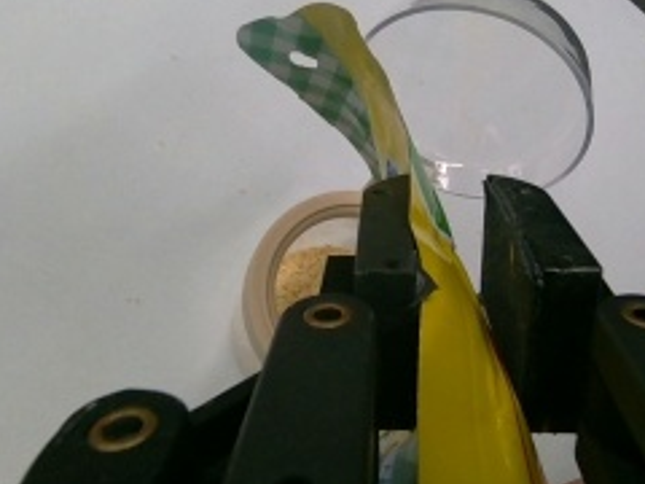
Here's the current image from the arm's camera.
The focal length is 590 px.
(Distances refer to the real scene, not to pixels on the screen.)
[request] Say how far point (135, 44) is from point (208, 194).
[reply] About 0.094 m
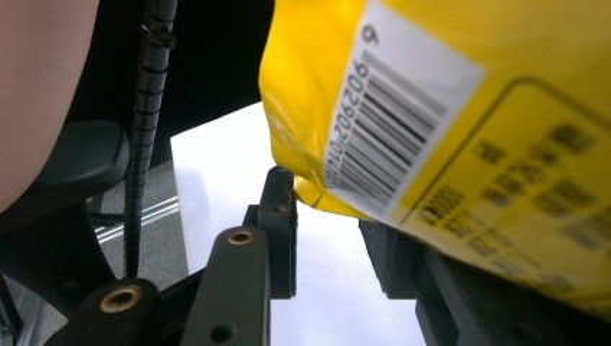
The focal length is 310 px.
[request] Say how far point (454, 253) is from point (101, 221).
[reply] About 1.395 m
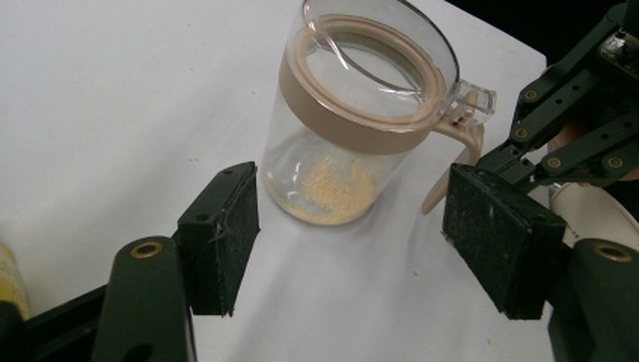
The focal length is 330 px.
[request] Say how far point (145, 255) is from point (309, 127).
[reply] About 0.102 m
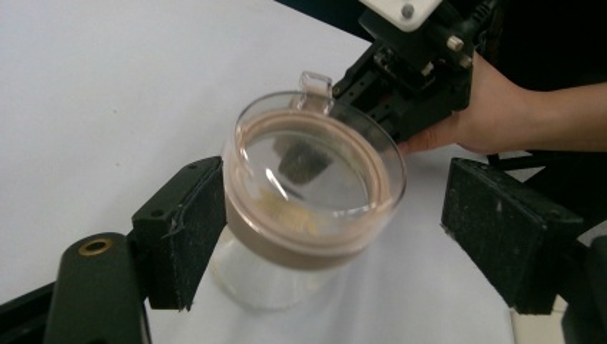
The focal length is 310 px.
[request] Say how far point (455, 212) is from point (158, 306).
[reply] About 0.087 m
